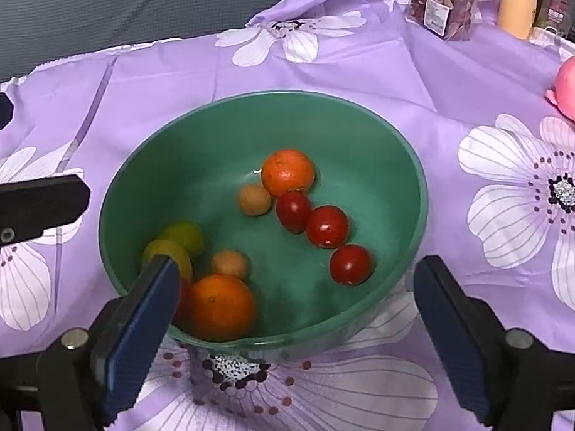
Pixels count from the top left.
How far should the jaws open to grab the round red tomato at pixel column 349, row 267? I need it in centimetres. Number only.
3
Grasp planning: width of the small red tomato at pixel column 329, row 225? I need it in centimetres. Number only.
3
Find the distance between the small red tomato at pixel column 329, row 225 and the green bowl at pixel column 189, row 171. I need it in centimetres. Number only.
12
